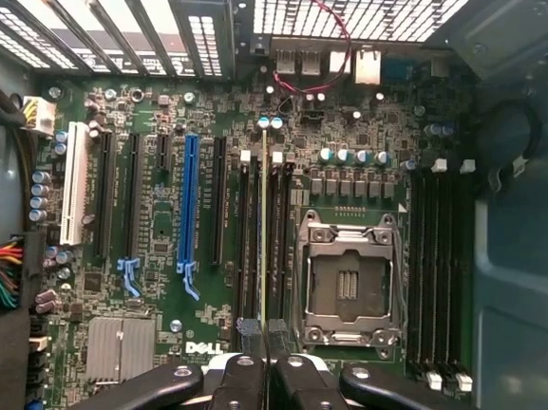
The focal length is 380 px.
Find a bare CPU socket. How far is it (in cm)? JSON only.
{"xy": [347, 282], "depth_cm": 26.7}
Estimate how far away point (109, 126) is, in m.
0.28
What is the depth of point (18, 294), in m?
0.25
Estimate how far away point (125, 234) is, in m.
0.27
